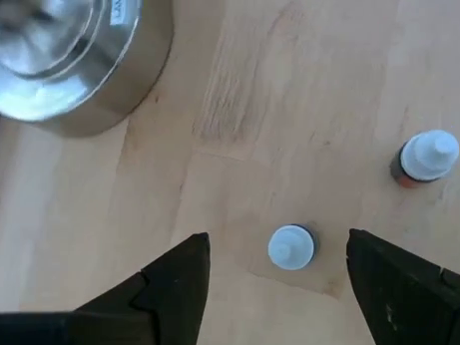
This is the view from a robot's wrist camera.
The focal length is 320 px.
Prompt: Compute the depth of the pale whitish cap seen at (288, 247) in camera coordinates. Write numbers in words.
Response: five inches

